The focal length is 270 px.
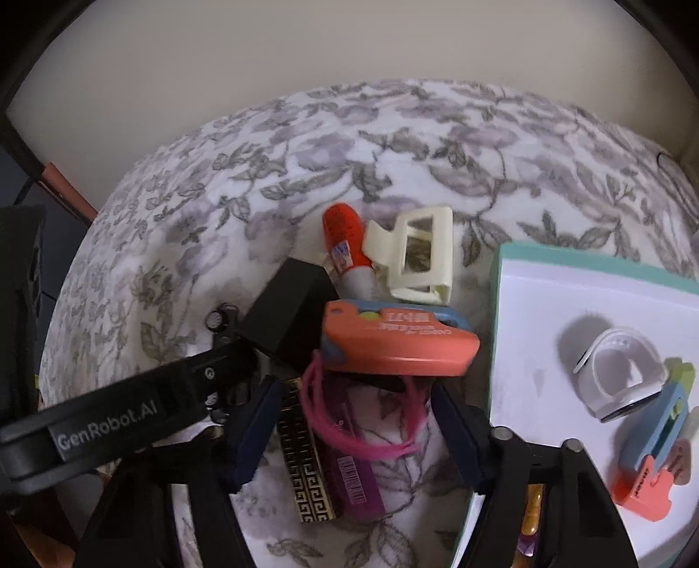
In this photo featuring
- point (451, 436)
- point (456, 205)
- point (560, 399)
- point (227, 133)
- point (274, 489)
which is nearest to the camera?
point (451, 436)

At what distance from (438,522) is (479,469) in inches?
3.10

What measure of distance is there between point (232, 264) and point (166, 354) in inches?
3.77

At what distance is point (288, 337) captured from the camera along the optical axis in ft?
0.398

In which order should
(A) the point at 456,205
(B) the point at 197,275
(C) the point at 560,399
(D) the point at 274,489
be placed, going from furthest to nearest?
(B) the point at 197,275 → (A) the point at 456,205 → (D) the point at 274,489 → (C) the point at 560,399

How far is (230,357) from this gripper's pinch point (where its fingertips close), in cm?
6.7

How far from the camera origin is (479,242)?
0.155m

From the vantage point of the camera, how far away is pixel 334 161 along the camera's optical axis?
8.41 inches

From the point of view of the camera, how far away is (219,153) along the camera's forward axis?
0.982 feet

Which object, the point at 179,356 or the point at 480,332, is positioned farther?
the point at 179,356

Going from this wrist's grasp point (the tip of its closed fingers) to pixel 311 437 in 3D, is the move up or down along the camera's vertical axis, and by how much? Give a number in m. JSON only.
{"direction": "down", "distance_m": 0.028}

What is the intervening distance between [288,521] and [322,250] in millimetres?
176

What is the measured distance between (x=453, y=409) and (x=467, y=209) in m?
0.137

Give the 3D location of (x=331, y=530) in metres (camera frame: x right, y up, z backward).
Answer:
(-0.012, -0.123, -0.111)

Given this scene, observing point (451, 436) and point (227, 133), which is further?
point (227, 133)

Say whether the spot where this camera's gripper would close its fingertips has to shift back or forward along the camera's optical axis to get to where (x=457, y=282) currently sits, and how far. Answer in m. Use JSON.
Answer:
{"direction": "forward", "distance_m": 0.020}

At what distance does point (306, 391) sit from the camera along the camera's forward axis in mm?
119

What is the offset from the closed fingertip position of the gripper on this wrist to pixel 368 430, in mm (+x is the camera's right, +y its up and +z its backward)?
(7, -28, -1)

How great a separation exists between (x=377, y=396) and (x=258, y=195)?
0.201m

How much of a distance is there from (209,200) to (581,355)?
35.4 centimetres

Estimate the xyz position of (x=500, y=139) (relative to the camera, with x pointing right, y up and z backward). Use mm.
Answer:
(136, 156, -186)

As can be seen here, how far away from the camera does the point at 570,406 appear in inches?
4.06

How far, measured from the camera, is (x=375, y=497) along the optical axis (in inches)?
4.28

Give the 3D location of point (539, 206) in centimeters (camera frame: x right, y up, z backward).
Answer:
(13.1, 7.2, -14.7)

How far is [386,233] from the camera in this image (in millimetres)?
145

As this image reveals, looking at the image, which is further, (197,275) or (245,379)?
(197,275)

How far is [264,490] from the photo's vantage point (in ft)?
0.417
